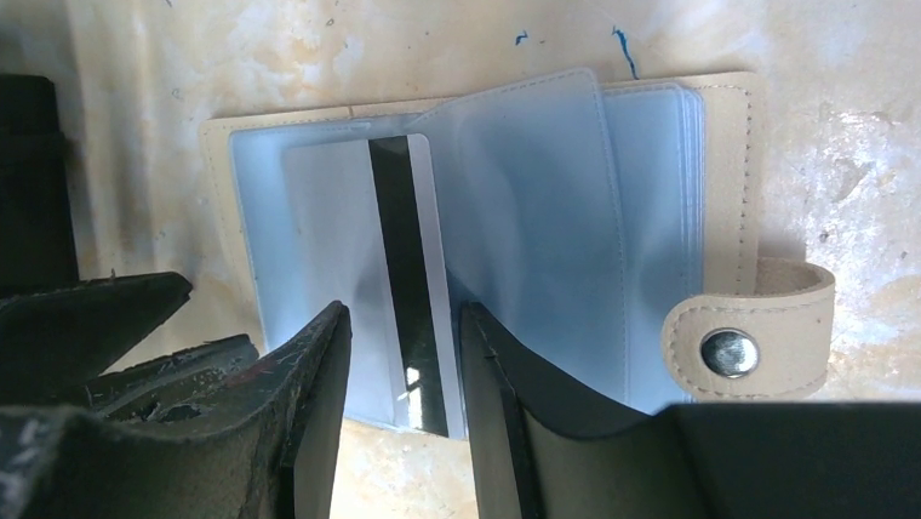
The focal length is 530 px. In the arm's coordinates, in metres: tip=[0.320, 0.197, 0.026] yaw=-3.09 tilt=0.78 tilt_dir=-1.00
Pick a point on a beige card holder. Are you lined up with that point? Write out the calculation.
Beige card holder: pixel (731, 188)
Going straight down, the gripper lands at: (411, 307)
Error right in the image ≈ 0.077 m
Error up in the image ≈ 0.038 m
Image right, in the arm's axes = (cos(yaw), sin(yaw)) = (cos(-3.09), sin(-3.09)) = (-0.999, -0.052)
Image up, in the arm's axes = (-sin(yaw), cos(yaw)) = (0.052, -0.999)
Move = error right × image right + error up × image up = 0.077 × (-0.999, -0.052) + 0.038 × (0.052, -0.999) = (-0.075, -0.042) m
Target = tip + move = (0.320, 0.197) + (-0.075, -0.042) = (0.245, 0.155) m
Distance to move = √((-0.075)² + (-0.042)²) = 0.086 m
Lined up (within 0.02 m)? 0.086 ≥ 0.02, so no
